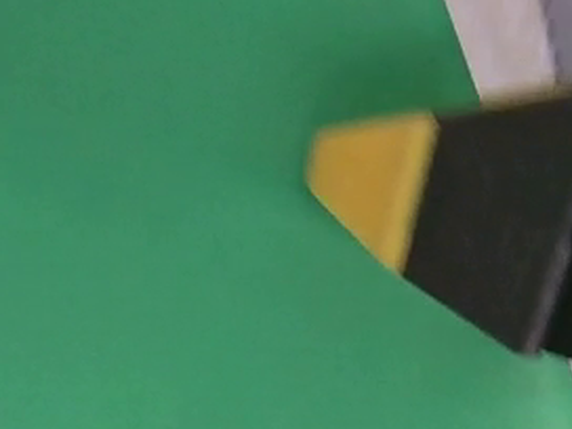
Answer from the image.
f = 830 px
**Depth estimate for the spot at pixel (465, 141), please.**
That's 174 millimeters.

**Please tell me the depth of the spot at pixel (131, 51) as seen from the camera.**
Somewhere near 236 millimeters.

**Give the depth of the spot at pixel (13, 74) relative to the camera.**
Around 240 millimeters.

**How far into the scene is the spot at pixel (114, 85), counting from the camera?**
About 235 millimeters from the camera.

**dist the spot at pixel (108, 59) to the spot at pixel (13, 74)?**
Close to 30 millimeters.

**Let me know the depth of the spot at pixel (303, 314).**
I'd estimate 222 millimeters.

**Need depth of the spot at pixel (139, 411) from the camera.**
The depth is 224 millimeters.

